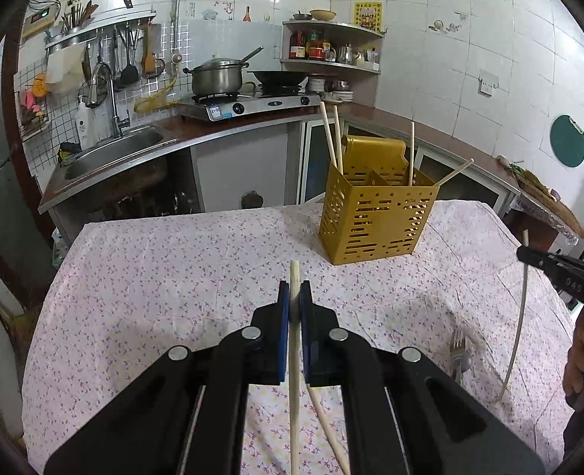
Along the viewing axis, the fork seen at x=458, y=354 lies beyond the loose chopstick seen at x=327, y=424 by 0.051 m.
From where the picture was taken, the spot at pixel x=376, y=155 is about 0.318 m away.
Going straight from the loose chopstick seen at x=327, y=424 to the flowered worktop seen at x=161, y=285 covers 0.266 m.
From where the picture was taken, the flowered worktop seen at x=161, y=285 is about 0.282 m away.
The camera depth at the spot at pixel x=166, y=202 is 1.143 m.
From the look of it, the spot at pixel x=282, y=431 is 0.166 m from the camera.
The spot at pixel x=376, y=155 lies at a distance from the fork seen at x=458, y=354 of about 0.305 m.
